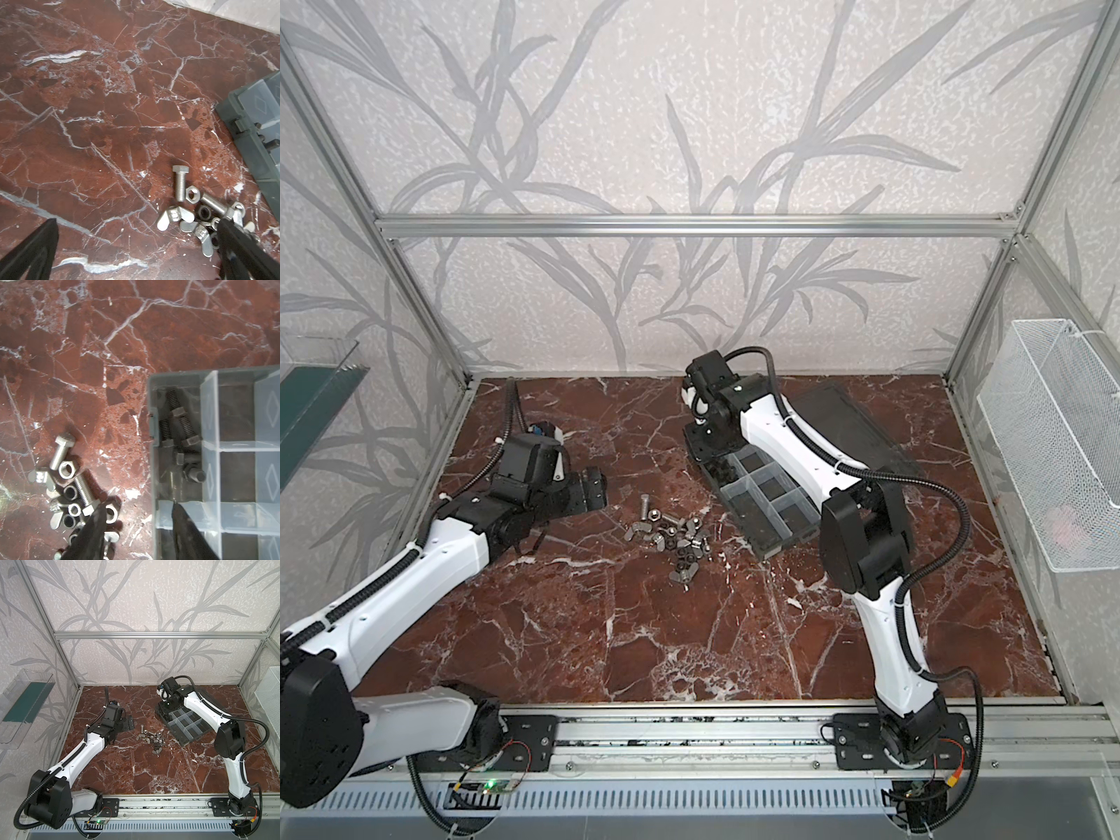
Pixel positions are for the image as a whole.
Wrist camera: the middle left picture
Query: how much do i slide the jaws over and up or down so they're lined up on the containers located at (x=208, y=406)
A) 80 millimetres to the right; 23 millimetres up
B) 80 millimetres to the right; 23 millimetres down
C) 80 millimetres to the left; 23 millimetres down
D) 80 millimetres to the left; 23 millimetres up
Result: A
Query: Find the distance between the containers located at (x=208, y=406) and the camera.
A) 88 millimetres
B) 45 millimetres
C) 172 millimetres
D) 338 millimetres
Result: C
